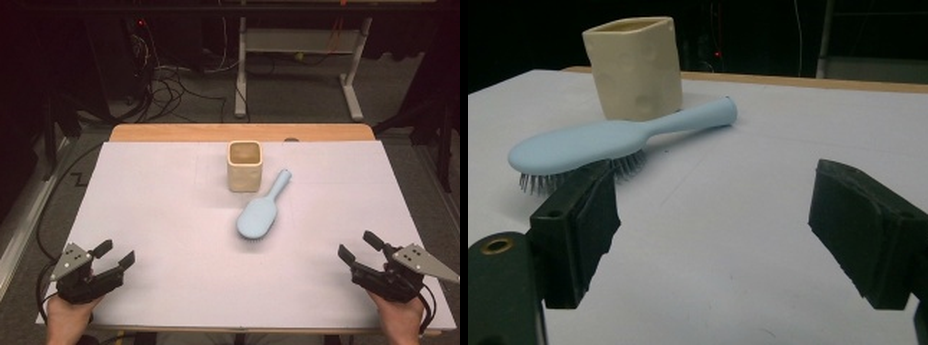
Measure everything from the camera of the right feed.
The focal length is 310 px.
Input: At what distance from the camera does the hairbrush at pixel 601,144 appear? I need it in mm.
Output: 256 millimeters
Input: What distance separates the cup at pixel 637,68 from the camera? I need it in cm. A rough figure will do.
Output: 31 centimeters
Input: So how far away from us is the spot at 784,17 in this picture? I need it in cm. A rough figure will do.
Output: 157 centimeters
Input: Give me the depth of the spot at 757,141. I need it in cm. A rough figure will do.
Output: 31 centimeters
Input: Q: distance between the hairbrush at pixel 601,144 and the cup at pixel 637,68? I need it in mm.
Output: 100 millimeters
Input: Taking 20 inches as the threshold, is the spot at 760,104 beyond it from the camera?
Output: nope
